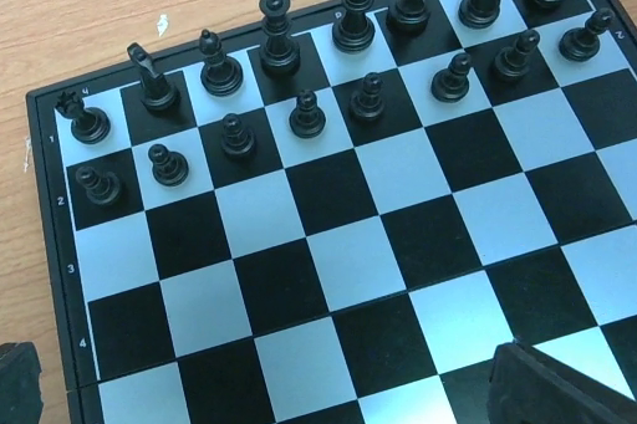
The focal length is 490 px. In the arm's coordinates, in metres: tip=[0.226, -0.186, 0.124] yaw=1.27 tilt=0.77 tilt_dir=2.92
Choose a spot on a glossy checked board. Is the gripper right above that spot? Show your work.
Glossy checked board: at (284, 321)
Where the gripper would land: (283, 370)
Offset right in the image ≈ 0.001 m
Offset up in the image ≈ 0.018 m
Image right, in the arm's axes = (cos(yaw), sin(yaw)) = (cos(1.27), sin(1.27)) = (0.296, 0.955)
Image up, in the arm's axes = (-sin(yaw), cos(yaw)) = (-0.955, 0.296)
Move = offset right * image right + offset up * image up = 0.001 * (0.296, 0.955) + 0.018 * (-0.955, 0.296) = (-0.017, 0.006) m
New position = tip + move = (0.226, -0.186) + (-0.017, 0.006) = (0.209, -0.180) m
Distance to move = sqrt((-0.017)^2 + 0.006^2) = 0.018 m
Lined up (within 0.02 m)? 0.018 < 0.02, so yes
